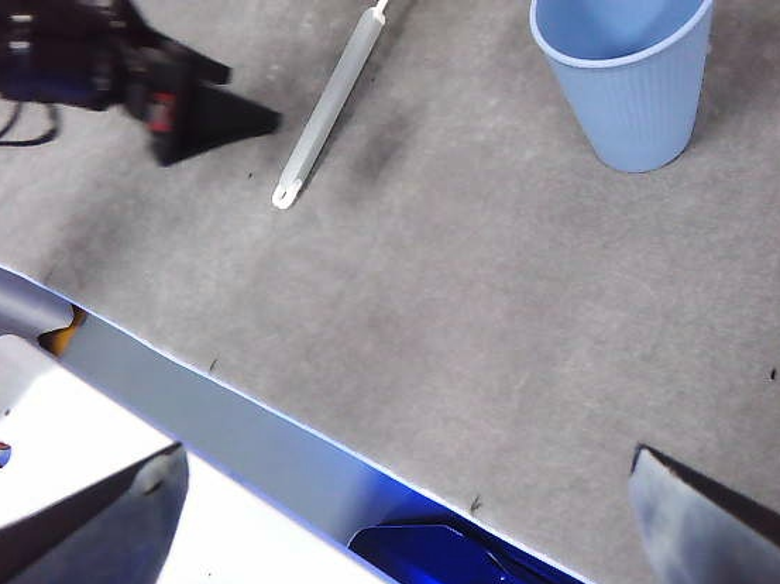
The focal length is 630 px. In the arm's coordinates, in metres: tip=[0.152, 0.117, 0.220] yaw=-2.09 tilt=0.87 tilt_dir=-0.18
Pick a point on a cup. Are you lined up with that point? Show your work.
Cup: at (628, 72)
Where the gripper would land if lowered vertically: (567, 563)
Error right in the image ≈ 0.060 m
Error up in the image ≈ 0.191 m
Image right, in the arm's axes = (cos(yaw), sin(yaw)) = (cos(-2.09), sin(-2.09)) = (-0.496, -0.868)
Image up, in the arm's axes = (-sin(yaw), cos(yaw)) = (0.868, -0.496)
Move = error right × image right + error up × image up = 0.060 × (-0.496, -0.868) + 0.191 × (0.868, -0.496) = (0.136, -0.147) m
Target = tip + move = (0.152, 0.117) + (0.136, -0.147) = (0.288, -0.030) m
Length of the move = √(0.136² + (-0.147)²) = 0.200 m
Lined up (within 0.02 m)? 0.200 ≥ 0.02, so no
